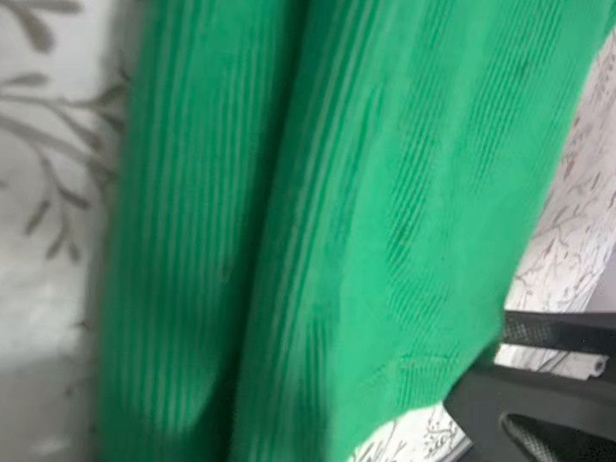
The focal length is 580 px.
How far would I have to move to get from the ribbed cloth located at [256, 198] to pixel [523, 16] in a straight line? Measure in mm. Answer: 70
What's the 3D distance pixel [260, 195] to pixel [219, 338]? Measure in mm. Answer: 22
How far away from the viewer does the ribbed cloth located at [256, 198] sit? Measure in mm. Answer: 84
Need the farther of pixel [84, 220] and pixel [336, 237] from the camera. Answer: pixel [336, 237]
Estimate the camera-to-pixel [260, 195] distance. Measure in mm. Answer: 85
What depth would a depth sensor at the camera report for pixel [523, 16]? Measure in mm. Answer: 118
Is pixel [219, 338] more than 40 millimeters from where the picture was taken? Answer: yes
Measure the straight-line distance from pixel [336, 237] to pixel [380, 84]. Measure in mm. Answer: 23
